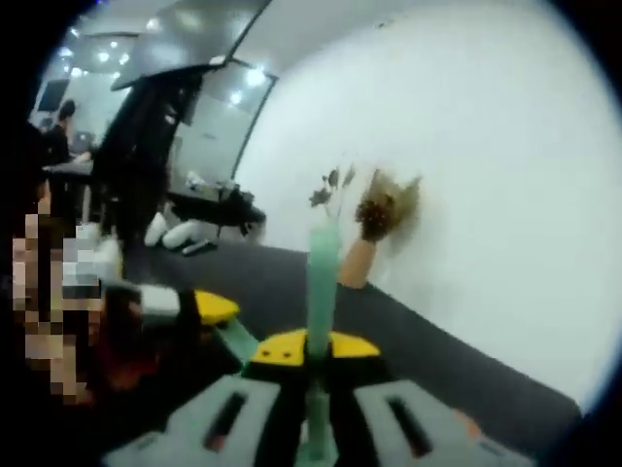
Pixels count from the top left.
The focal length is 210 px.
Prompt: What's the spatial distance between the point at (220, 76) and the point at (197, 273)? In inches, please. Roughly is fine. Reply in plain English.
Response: Around 96 inches.

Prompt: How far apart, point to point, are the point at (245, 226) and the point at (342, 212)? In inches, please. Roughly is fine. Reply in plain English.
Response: Roughly 29 inches.

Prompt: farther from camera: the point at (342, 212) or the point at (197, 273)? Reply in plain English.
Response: Probably the point at (342, 212).

